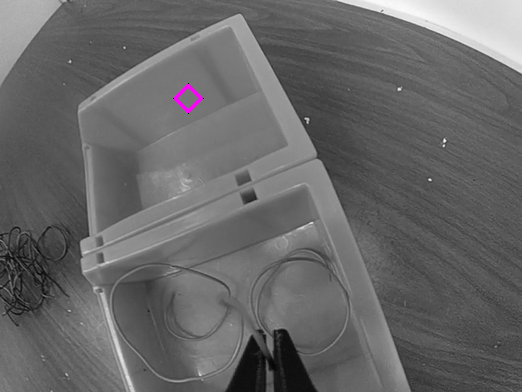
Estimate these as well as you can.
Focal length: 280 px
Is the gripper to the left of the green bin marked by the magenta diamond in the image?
no
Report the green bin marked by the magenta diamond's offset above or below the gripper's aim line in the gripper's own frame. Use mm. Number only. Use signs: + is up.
+74
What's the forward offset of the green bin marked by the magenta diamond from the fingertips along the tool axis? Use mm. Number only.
156
